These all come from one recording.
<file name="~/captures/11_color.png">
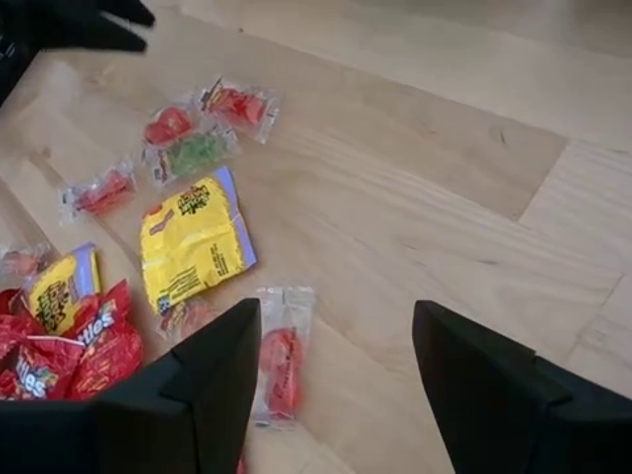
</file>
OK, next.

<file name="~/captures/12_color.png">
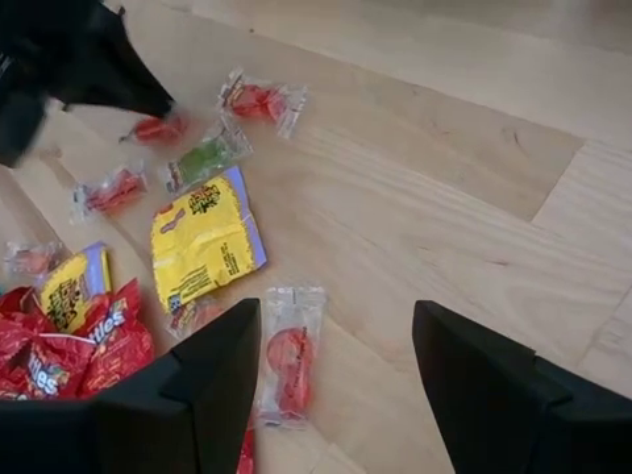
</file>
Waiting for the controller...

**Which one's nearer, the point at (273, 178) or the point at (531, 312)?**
The point at (531, 312)

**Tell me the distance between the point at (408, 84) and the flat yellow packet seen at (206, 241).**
Roughly 158 mm

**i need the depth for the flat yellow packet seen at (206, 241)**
Roughly 271 mm

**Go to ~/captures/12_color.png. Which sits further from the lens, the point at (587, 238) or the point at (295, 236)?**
The point at (295, 236)

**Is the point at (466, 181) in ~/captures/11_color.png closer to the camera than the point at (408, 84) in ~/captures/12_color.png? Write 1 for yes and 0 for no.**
1

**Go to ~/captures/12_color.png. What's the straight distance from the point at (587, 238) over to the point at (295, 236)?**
Roughly 148 mm

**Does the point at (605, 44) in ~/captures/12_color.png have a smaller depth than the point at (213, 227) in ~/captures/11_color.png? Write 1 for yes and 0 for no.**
1

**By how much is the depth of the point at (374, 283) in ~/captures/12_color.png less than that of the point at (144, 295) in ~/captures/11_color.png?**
63 mm

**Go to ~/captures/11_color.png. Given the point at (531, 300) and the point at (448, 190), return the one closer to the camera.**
The point at (531, 300)

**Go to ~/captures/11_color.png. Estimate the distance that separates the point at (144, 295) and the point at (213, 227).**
Roughly 73 mm

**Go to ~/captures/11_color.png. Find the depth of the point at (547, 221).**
Roughly 199 mm

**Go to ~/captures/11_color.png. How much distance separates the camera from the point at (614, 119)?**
Roughly 201 mm

